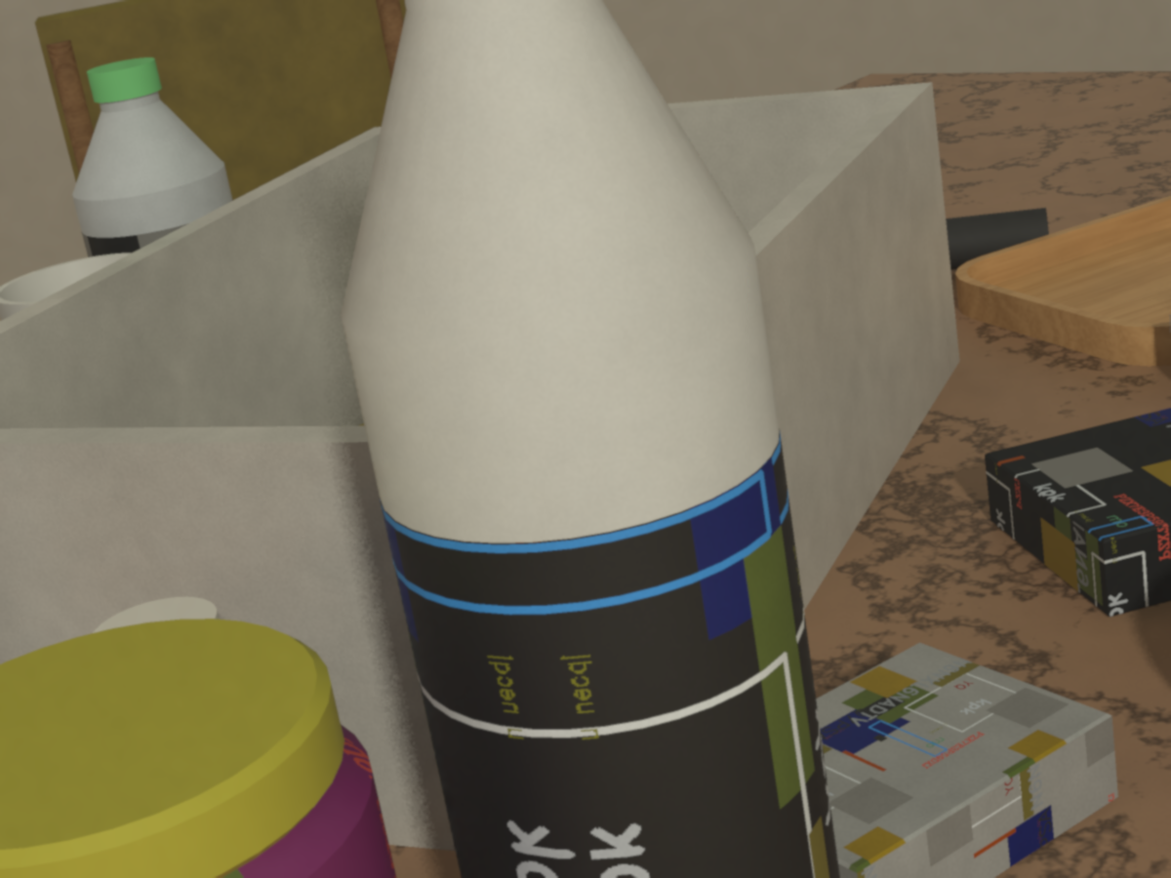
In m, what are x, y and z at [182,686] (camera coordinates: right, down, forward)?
(-0.069, 0.042, 0.329)

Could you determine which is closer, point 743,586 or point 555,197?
point 555,197

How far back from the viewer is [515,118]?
1.044ft

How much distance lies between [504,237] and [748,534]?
0.07 meters

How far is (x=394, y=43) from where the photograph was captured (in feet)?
7.50

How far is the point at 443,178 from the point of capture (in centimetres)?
32.1

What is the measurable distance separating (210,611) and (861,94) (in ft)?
1.38

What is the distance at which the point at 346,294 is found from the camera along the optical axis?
0.35m

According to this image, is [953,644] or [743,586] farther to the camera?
[953,644]

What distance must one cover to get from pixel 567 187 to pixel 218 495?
0.719ft

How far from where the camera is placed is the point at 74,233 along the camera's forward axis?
11.721 ft

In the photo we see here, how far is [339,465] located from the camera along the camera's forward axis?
0.49m

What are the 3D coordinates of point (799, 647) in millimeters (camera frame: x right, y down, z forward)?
(40, 39, 364)

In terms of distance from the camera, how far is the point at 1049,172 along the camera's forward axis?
42.86 inches

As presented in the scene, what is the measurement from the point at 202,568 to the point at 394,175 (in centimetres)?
21.9

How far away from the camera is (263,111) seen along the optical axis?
7.483 ft

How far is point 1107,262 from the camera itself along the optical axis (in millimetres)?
906

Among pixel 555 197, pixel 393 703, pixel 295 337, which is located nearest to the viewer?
pixel 555 197

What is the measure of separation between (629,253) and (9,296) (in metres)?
0.54

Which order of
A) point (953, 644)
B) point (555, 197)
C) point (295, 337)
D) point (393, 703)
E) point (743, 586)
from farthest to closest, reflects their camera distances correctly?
point (295, 337)
point (953, 644)
point (393, 703)
point (743, 586)
point (555, 197)

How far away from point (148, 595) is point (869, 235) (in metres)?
0.30

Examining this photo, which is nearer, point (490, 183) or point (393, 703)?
point (490, 183)

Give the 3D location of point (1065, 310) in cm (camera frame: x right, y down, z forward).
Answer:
(20.1, -5.4, 81.0)
